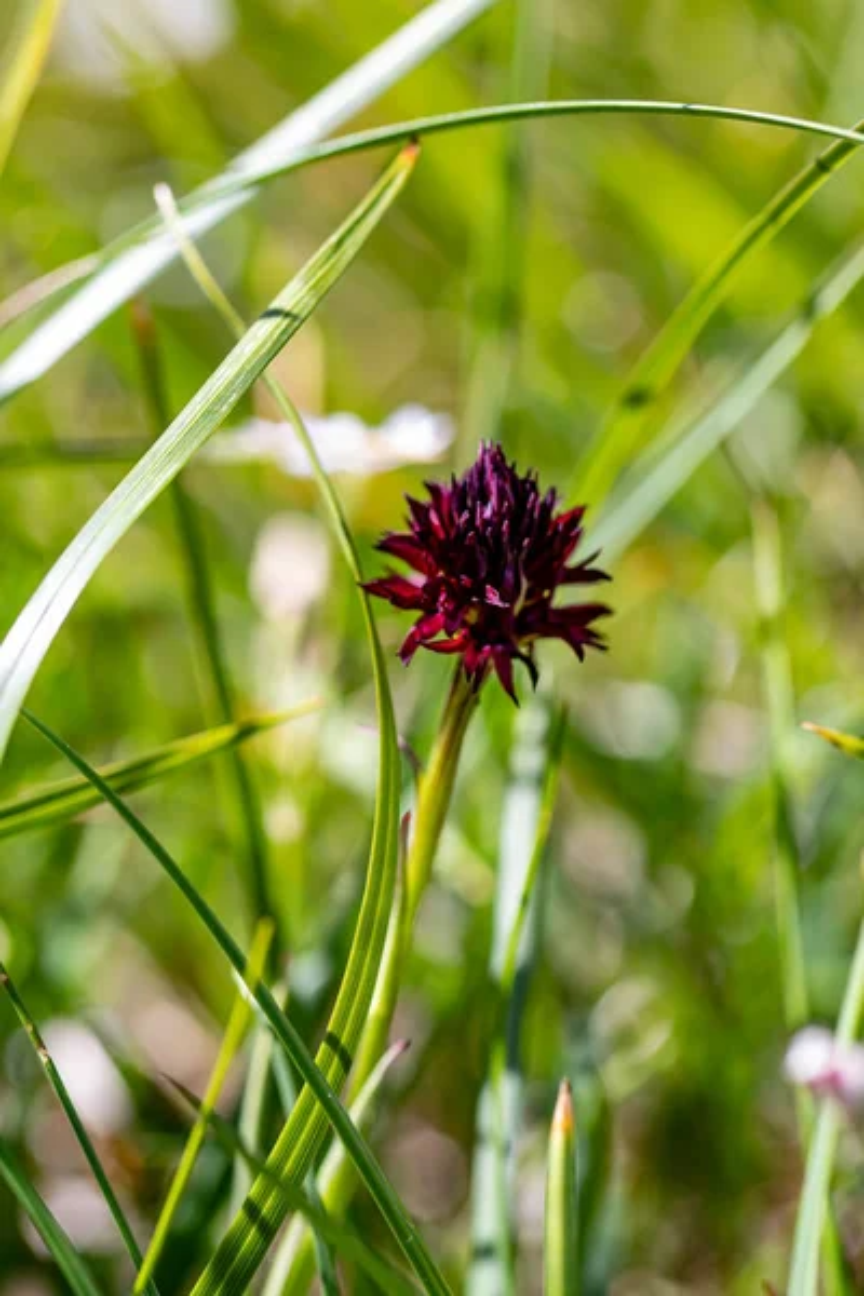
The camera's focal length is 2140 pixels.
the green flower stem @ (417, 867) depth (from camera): 16.2 centimetres
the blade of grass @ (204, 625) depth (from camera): 20.7 centimetres
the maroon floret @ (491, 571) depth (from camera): 16.1 centimetres
